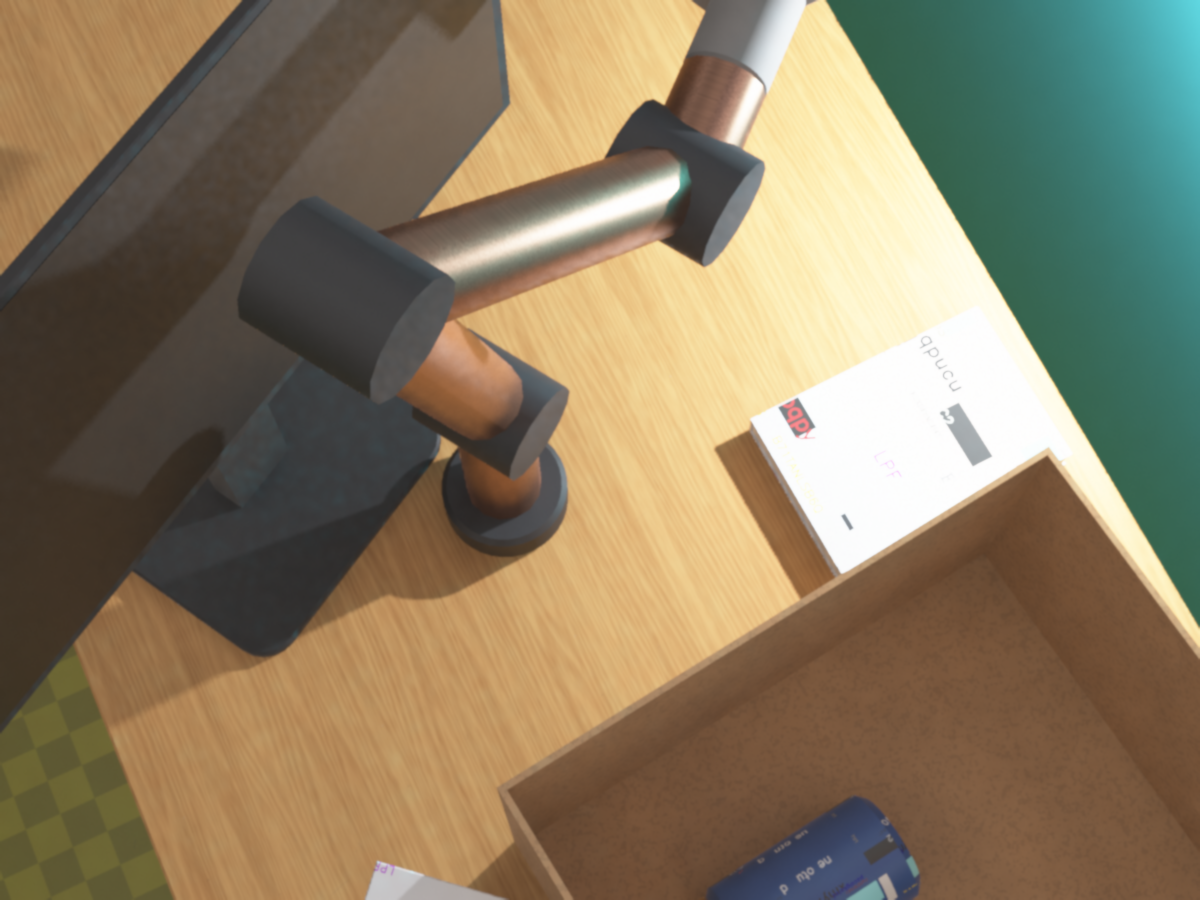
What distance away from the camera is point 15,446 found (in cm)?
103.4

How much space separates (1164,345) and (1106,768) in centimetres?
60.7

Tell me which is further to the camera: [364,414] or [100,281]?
[364,414]

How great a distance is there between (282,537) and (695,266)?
37.4 centimetres

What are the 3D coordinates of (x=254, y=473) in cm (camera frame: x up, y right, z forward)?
(-1.7, -24.8, 139.8)

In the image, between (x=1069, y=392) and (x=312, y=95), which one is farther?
(x=1069, y=392)

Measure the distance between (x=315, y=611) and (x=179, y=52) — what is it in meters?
0.481

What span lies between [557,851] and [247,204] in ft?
1.661

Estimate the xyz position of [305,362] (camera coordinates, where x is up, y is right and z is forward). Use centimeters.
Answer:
(6.5, -22.0, 145.4)

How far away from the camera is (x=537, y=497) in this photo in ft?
4.561

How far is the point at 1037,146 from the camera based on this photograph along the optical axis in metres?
1.918

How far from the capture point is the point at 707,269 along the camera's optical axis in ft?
4.885

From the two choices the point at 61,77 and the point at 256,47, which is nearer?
the point at 256,47

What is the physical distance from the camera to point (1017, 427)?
142.0 centimetres

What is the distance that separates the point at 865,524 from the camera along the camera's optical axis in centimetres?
139.6

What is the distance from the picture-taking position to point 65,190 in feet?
4.969

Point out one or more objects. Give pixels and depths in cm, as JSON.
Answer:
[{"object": "book", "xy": [903, 437], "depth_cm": 141.8}]

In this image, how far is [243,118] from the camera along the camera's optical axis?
1045 mm
